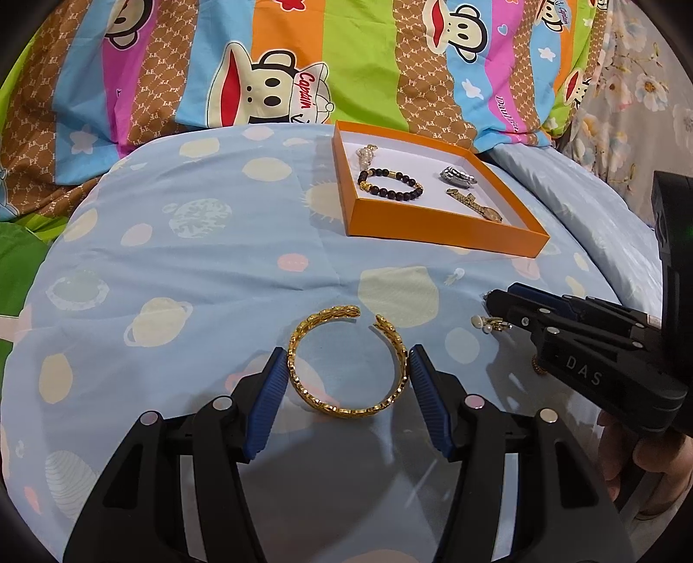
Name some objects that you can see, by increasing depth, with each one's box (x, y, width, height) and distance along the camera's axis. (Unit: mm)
- orange box: [333, 121, 217, 137], 187 mm
- dark beaded bracelet: [358, 168, 66, 33], 241 mm
- gold wristwatch: [446, 188, 56, 35], 262 mm
- silver metal hair clip: [440, 166, 37, 23], 299 mm

